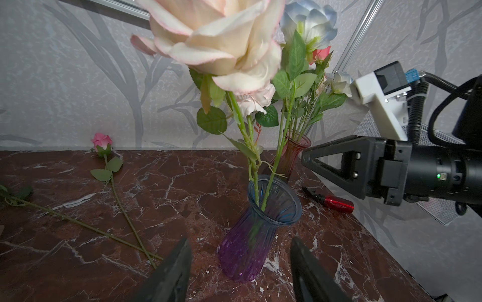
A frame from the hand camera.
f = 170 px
| the purple vase at (245, 247) left or right of hand | right |
| the white rose at (216, 35) target offset from fingertips | left 0.4 inches, then up 3.8 inches, then forward 0.9 inches |
| end effector to the purple vase at (245, 247) axial | 6.0 inches |
